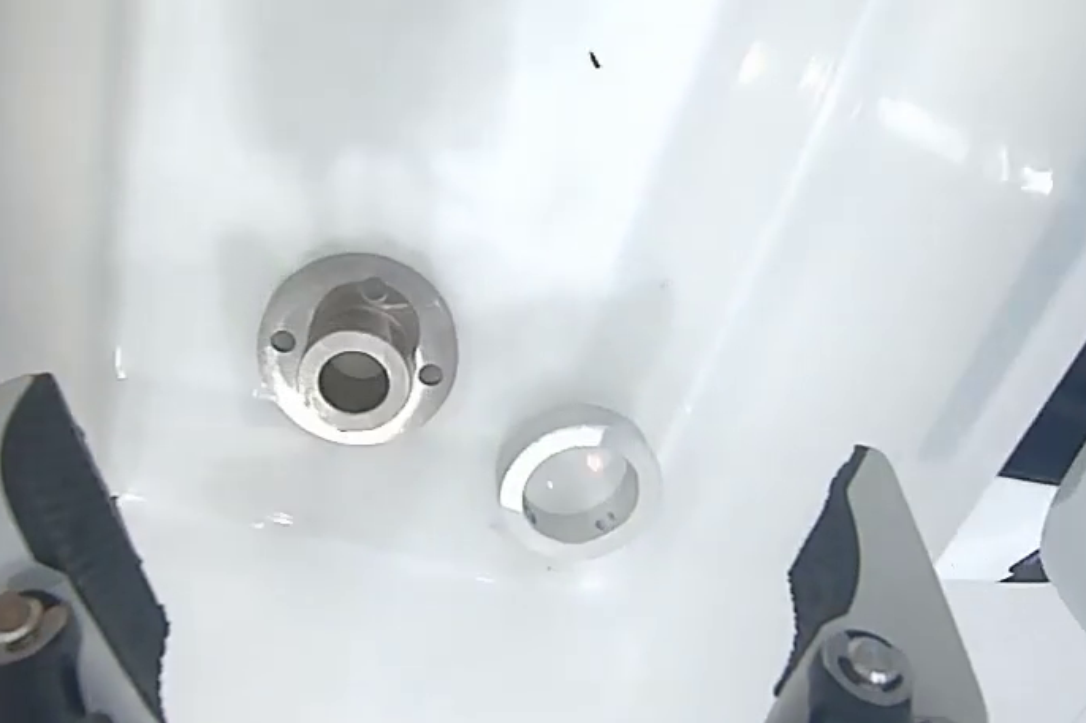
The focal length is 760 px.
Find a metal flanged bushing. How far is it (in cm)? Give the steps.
Position in the image: (353, 334)
Edges: (258, 349), (456, 349)
Span in pixels = 456 − 258 = 198 px
Real span ≈ 5.5 cm
Distance = focal length × real span ÷ span in pixels = 760 × 5.5 ÷ 198 = 21.1 cm
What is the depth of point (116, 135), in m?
0.190
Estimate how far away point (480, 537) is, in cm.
25.5
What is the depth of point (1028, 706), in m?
1.360
